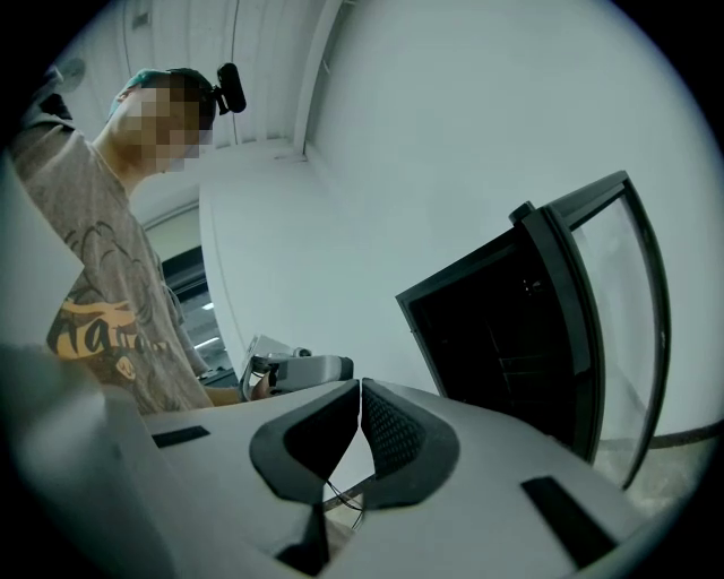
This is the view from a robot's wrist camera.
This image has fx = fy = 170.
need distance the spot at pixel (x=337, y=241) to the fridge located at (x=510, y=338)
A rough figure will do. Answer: 1120 millimetres
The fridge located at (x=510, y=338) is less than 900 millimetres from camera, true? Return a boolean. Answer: True
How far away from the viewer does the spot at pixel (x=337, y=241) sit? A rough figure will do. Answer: 1190 millimetres
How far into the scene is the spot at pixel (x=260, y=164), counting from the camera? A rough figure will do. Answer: 1196 millimetres
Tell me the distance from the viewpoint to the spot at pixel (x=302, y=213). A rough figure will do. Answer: 1172 millimetres
